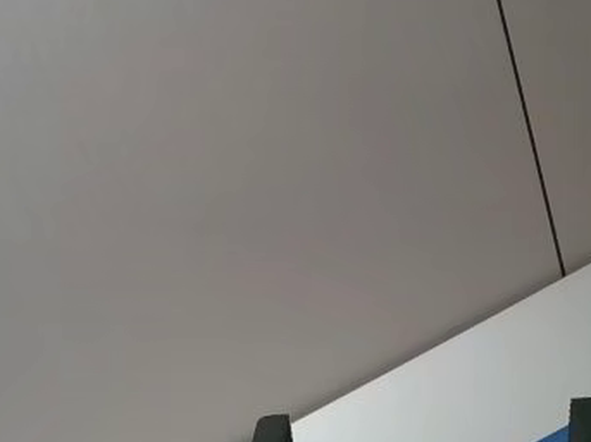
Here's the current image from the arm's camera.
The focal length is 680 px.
> Between the surface at (x=109, y=363) and the surface at (x=526, y=324), what's the distance? (in meters) Digits only.
0.334
> From the camera, how far is the surface at (x=109, y=363)? (in meters) Digits only.
0.503
> From where this photo was taken, how far away is the surface at (x=335, y=172)? (in meters) Digits only.
0.536
> What distance is the surface at (x=269, y=408) from the camera at? (in meters) Digits only.
0.553
